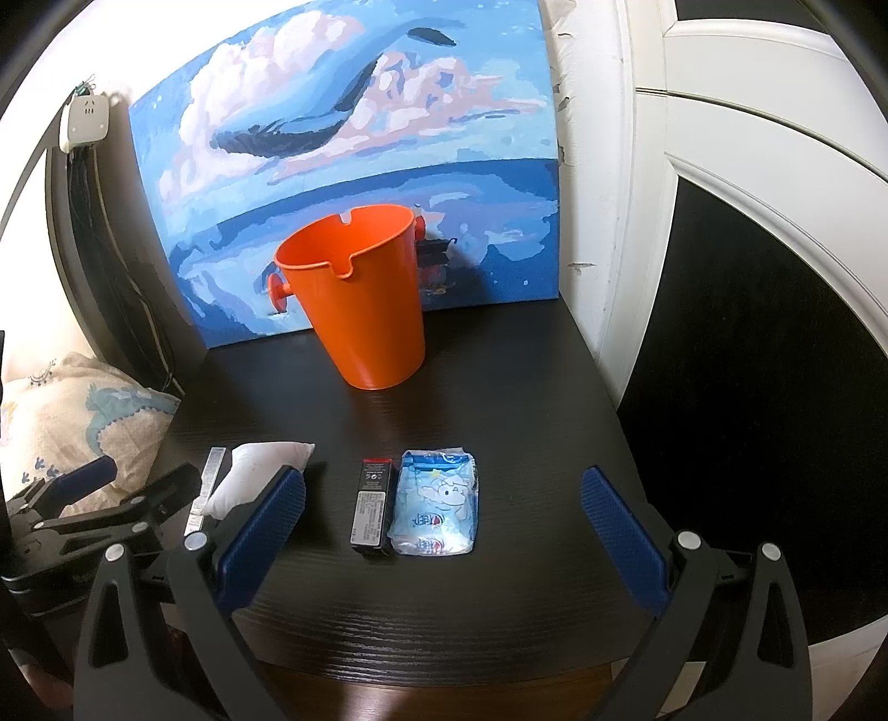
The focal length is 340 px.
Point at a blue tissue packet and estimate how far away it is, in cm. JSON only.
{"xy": [436, 499], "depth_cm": 22.3}
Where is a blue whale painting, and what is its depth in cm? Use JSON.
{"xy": [331, 106], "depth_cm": 24.0}
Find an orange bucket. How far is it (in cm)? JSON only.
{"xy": [353, 279], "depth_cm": 22.5}
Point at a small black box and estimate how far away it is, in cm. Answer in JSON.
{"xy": [374, 504], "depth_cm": 21.9}
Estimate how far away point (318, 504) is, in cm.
24.4
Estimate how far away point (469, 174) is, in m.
0.29
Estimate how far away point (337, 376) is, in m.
0.34
